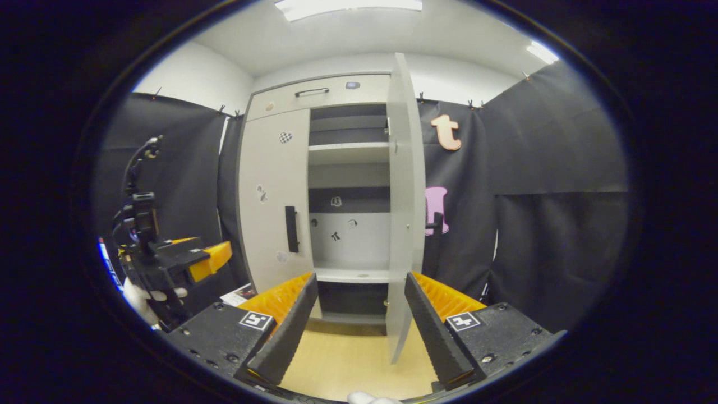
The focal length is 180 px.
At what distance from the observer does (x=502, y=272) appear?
84.2 centimetres

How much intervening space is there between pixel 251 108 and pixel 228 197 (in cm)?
73.1

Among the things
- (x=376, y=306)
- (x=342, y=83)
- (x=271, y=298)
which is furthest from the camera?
(x=376, y=306)

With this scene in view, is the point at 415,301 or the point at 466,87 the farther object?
the point at 466,87

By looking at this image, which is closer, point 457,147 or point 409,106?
point 409,106

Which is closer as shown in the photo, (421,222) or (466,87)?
(421,222)

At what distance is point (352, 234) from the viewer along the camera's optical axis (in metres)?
0.845

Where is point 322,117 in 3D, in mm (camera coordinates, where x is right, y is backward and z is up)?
(-136, -575, 368)

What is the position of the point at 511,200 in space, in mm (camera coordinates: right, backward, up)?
(903, -788, 38)

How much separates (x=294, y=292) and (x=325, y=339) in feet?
2.446

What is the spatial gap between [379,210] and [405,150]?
0.570 metres

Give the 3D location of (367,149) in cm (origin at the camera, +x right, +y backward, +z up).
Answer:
(2.0, -49.0, 18.4)

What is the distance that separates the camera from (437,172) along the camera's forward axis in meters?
1.008

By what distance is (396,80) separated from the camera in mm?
257

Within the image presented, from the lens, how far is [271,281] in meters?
0.524

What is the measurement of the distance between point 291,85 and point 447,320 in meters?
0.754

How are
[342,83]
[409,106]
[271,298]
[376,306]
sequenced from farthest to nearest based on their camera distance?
[376,306], [342,83], [409,106], [271,298]

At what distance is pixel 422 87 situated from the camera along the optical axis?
1.017 meters

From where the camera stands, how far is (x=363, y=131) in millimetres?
749

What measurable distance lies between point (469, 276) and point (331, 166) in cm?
121.1

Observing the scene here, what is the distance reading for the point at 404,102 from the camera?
0.734 feet

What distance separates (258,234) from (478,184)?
1.212 m

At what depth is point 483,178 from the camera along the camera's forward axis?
0.963 metres
